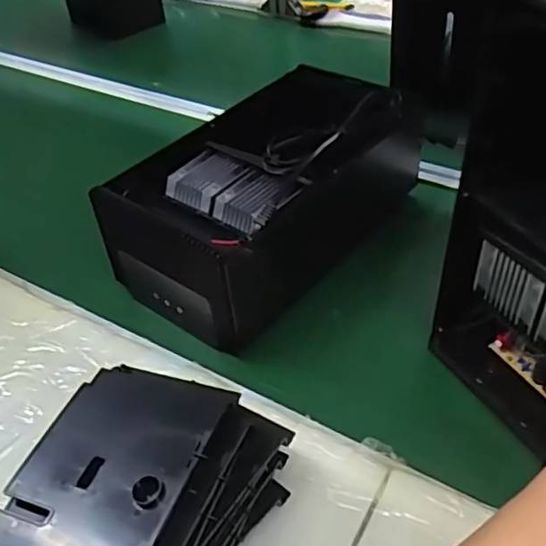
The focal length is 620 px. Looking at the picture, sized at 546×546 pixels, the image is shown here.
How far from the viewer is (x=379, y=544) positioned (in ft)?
1.539

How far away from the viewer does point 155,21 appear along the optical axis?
52.66 inches

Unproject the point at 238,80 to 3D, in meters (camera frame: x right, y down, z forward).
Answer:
(-0.085, -0.477, 1.520)

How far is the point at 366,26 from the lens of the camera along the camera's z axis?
4.147ft

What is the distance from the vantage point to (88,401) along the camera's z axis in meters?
0.485

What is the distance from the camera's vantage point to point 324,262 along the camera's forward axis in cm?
69.5

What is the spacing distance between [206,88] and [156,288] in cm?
98.3

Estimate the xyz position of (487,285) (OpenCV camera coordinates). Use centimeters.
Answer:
(18.9, 1.1, 53.8)

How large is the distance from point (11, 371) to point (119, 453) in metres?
0.237

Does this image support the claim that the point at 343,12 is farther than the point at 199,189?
Yes

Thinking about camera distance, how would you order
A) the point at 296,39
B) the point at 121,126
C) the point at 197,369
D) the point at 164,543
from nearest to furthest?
the point at 164,543 → the point at 197,369 → the point at 121,126 → the point at 296,39

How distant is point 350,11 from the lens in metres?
1.256

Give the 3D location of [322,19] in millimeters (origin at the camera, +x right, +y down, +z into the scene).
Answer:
(103, -529, 1266)

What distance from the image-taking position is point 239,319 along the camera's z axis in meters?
0.592

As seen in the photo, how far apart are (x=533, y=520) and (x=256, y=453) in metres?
0.215

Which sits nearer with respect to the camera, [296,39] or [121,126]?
[121,126]

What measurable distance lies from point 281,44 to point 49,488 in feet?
3.747

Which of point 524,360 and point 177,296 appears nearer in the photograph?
point 524,360

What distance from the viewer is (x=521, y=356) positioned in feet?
1.885

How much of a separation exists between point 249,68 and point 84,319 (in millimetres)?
1018

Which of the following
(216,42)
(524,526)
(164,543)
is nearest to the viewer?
(524,526)

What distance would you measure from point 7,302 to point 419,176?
1.681 feet

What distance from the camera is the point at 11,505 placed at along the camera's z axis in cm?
43.7
